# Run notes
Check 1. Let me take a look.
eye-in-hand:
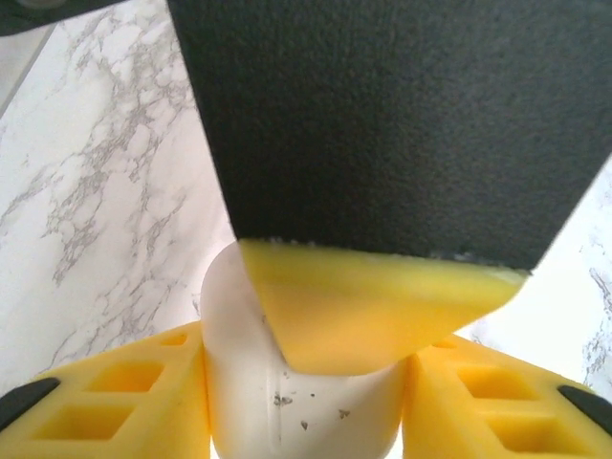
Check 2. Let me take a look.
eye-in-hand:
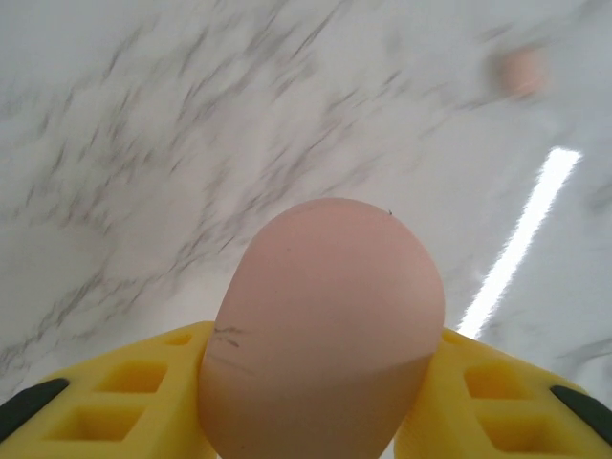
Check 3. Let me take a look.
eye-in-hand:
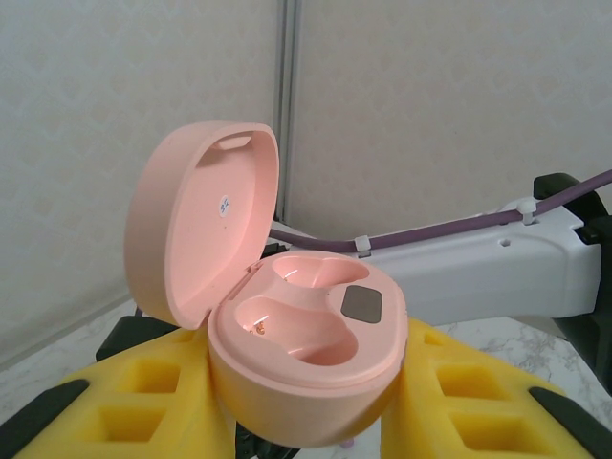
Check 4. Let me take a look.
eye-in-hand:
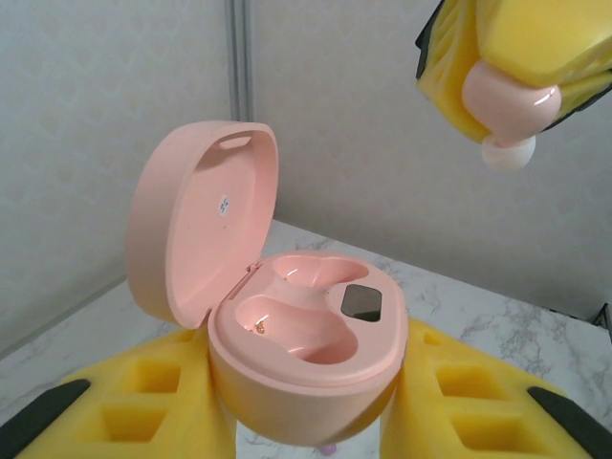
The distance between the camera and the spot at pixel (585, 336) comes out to 54.9 cm.
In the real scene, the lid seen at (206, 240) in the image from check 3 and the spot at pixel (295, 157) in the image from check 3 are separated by 81.2 cm, point to point.
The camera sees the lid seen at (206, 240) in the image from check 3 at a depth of 8.8 cm.
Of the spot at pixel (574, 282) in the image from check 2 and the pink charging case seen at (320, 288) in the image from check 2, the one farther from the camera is the spot at pixel (574, 282) in the image from check 2.
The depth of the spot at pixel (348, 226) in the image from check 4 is 79.8 cm.
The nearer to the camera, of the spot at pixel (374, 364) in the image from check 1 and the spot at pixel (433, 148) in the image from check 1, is the spot at pixel (433, 148) in the image from check 1.
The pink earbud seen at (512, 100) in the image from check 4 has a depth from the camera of 7.9 cm.
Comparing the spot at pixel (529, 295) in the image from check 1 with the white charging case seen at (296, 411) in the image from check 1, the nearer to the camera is the white charging case seen at (296, 411) in the image from check 1.
